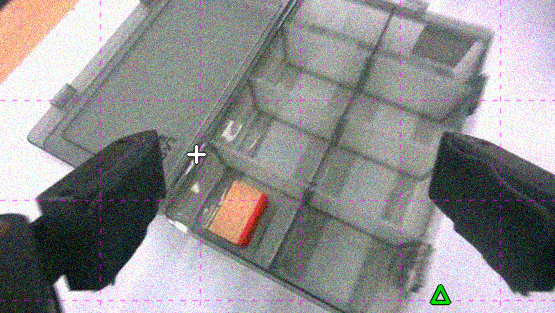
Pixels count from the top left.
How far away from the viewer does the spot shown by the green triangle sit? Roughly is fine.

~173 millimetres

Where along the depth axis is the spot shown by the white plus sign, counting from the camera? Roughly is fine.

~173 millimetres

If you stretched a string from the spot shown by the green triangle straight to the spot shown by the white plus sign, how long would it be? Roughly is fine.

~167 millimetres

